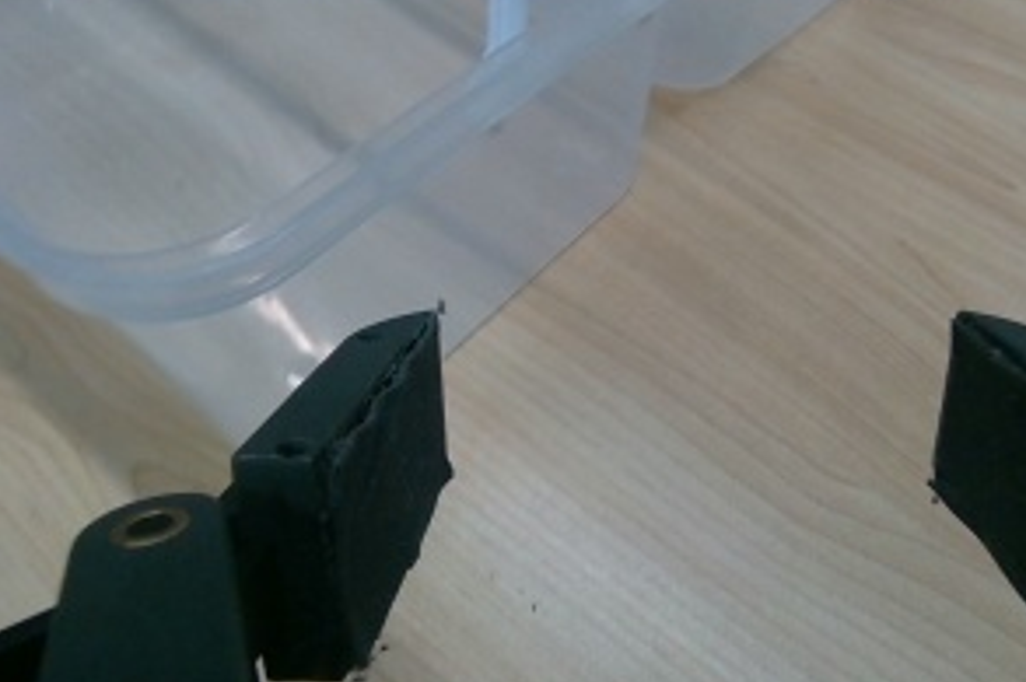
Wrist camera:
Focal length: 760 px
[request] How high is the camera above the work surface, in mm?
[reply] The camera is at 216 millimeters.
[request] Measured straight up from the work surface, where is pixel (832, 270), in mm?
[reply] Its height is 0 millimeters.
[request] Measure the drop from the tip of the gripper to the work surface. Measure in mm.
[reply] The drop is 119 millimeters.
